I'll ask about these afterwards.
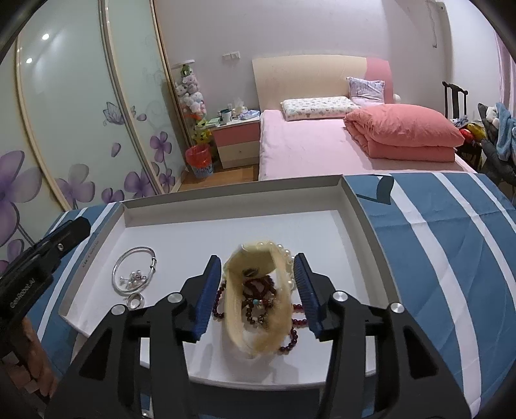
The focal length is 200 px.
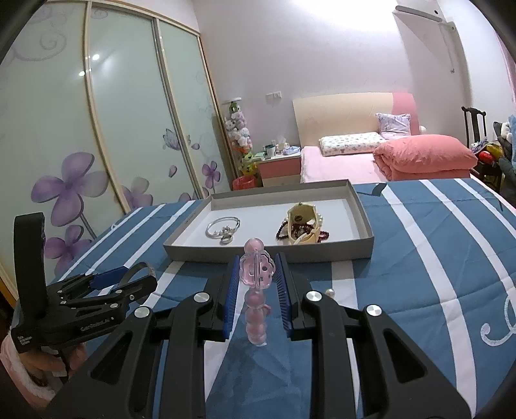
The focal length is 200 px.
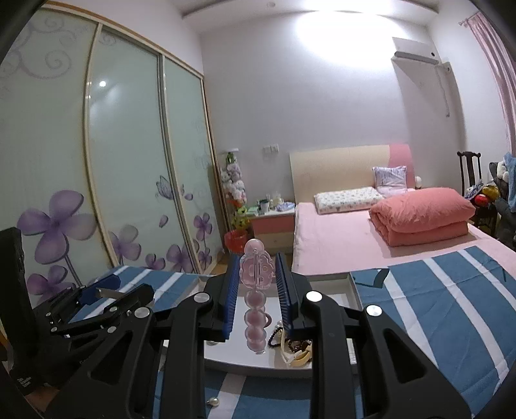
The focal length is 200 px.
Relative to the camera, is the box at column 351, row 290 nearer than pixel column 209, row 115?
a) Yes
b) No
a

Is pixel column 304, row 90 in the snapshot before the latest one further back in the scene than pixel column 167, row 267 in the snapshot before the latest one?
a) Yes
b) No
a

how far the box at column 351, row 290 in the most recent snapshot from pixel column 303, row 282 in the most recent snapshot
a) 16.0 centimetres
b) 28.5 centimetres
b

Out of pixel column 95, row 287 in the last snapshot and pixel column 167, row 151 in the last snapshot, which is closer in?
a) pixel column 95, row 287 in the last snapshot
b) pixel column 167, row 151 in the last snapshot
a

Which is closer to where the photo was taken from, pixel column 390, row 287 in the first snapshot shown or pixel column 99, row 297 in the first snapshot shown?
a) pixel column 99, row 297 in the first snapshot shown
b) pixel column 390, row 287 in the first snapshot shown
b

